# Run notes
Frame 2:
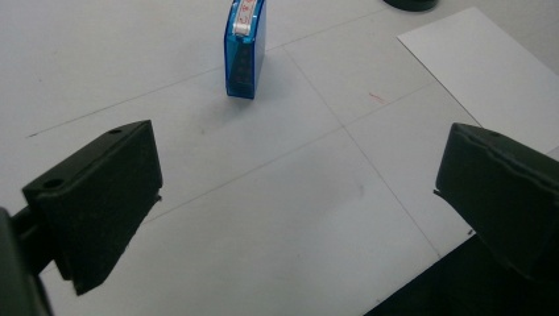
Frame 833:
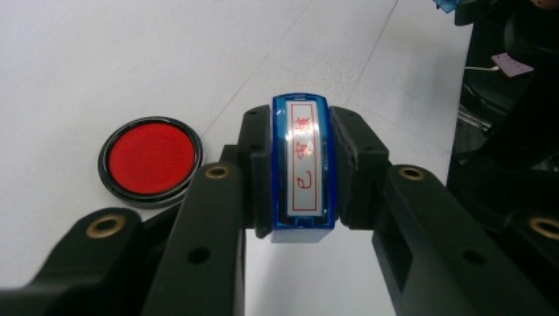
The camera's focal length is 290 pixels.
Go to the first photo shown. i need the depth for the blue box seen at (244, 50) 177 millimetres
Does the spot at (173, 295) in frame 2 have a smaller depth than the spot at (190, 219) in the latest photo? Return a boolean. false
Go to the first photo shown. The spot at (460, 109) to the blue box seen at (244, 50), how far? 178 millimetres
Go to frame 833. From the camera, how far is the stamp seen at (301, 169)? 100 millimetres
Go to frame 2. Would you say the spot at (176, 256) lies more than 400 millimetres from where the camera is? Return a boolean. false
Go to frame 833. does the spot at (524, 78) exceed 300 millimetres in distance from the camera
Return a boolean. true
